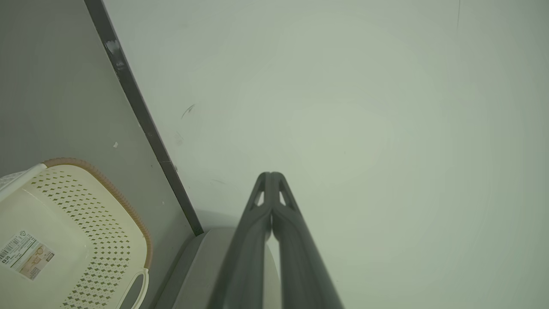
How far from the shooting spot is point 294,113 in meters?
0.570

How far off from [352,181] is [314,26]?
438 mm

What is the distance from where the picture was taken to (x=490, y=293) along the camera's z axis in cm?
75.6

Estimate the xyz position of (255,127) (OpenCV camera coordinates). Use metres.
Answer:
(-0.053, -0.062, 0.604)

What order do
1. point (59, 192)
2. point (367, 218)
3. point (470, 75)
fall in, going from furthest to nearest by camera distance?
point (367, 218) → point (470, 75) → point (59, 192)

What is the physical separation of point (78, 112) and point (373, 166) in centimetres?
75.2

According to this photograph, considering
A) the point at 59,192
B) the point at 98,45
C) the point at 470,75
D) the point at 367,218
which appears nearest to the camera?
the point at 59,192

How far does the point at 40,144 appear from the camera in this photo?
37.6cm

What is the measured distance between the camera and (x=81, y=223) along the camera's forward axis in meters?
0.403

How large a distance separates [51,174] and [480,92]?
0.835 m

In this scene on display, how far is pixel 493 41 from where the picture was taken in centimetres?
39.9

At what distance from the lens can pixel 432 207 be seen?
0.621m

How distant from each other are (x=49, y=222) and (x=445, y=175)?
0.903 meters

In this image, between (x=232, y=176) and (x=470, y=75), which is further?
(x=232, y=176)

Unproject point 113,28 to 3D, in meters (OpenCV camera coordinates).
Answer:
(-0.407, -0.309, 0.515)

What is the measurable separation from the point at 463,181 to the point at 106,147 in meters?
0.949

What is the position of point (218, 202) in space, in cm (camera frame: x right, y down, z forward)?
(-19.8, 19.3, 75.9)

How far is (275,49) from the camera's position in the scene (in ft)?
1.649

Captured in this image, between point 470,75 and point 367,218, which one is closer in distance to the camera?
point 470,75

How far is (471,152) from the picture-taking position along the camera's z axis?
0.519 m

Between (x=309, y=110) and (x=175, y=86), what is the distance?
37.4 cm

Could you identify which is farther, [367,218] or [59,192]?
[367,218]

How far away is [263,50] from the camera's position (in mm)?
507
